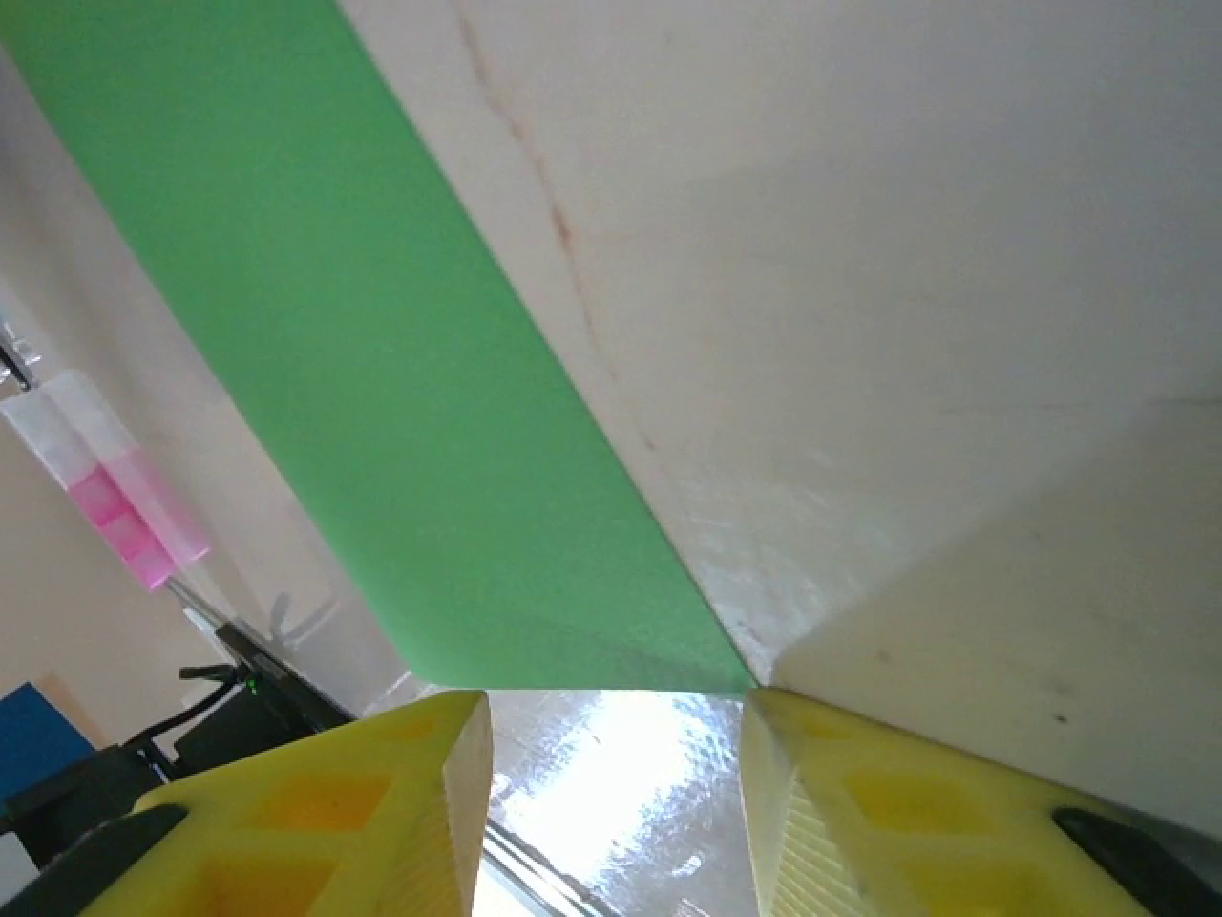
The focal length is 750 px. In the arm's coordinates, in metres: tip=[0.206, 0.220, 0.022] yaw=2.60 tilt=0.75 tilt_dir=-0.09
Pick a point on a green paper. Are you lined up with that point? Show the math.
Green paper: at (249, 151)
Spot straight below the gripper: (673, 664)
Gap right in the picture: about -0.073 m
Gap up in the picture: about 0.051 m
Picture right, in the arm's axes = (cos(yaw), sin(yaw)) = (cos(2.60), sin(2.60)) = (-0.857, 0.516)
Picture up, in the arm's axes = (-sin(yaw), cos(yaw)) = (-0.516, -0.857)
Move = gap right * picture right + gap up * picture up = -0.073 * (-0.857, 0.516) + 0.051 * (-0.516, -0.857) = (0.036, -0.081) m
Goal = tip + move = (0.206, 0.220) + (0.036, -0.081) = (0.242, 0.139) m
Length of the move = sqrt(0.036^2 + (-0.081)^2) = 0.089 m
Lined up (within 0.02 m)? 0.089 >= 0.02, so no
